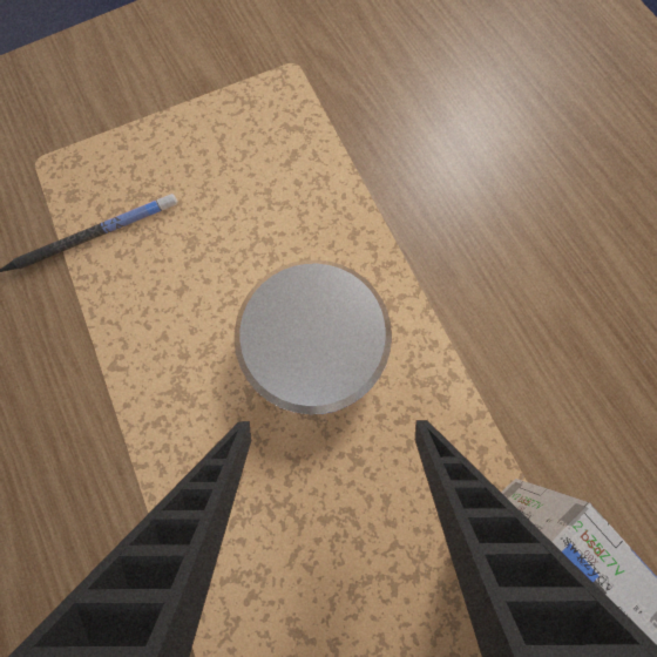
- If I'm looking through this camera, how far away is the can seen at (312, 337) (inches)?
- about 7.8 in
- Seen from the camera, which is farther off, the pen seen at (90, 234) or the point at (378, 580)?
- the pen seen at (90, 234)
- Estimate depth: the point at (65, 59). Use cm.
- about 28.5 cm
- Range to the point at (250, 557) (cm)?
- about 20.7 cm
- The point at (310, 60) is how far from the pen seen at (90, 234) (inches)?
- about 8.0 in
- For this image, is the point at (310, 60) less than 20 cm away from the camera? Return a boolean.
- false
